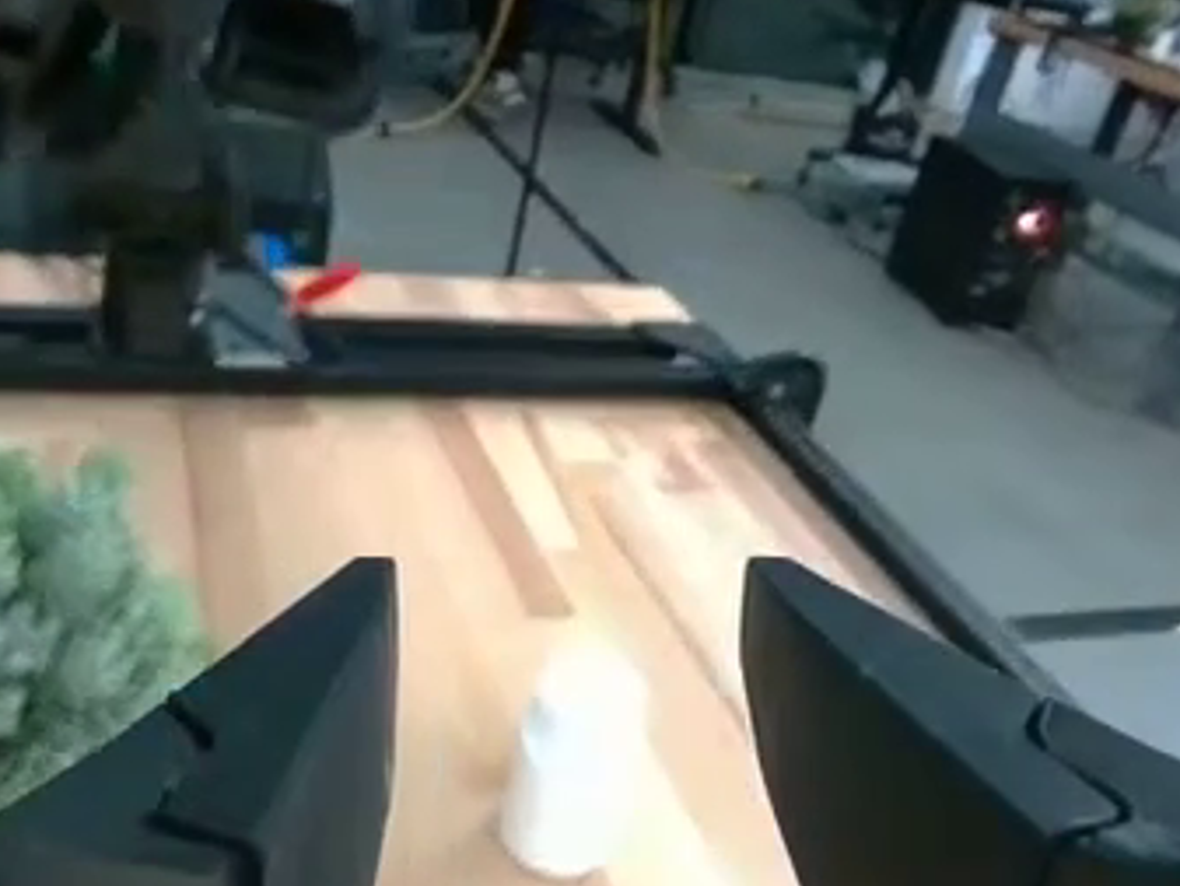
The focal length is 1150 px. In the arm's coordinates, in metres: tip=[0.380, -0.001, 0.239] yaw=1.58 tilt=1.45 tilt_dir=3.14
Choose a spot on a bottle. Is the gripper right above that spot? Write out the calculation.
Bottle: pixel (575, 761)
Going straight down, the gripper lands: below the image
Gap right in the image ≈ 0.045 m
Gap up in the image ≈ 0.196 m
Image right, in the arm's axes = (cos(yaw), sin(yaw)) = (cos(1.58), sin(1.58)) = (-0.009, 1.000)
Image up, in the arm's axes = (-sin(yaw), cos(yaw)) = (-1.000, -0.009)
Move = gap right · image right + gap up · image up = 0.045 · (-0.009, 1.000) + 0.196 · (-1.000, -0.009) = (-0.196, 0.043) m
Goal = tip + move = (0.380, -0.001) + (-0.196, 0.043) = (0.184, 0.042) m
Length of the move = √((-0.196)² + 0.043²) = 0.201 m
Lined up (within 0.02 m)? 0.201 ≥ 0.02, so no
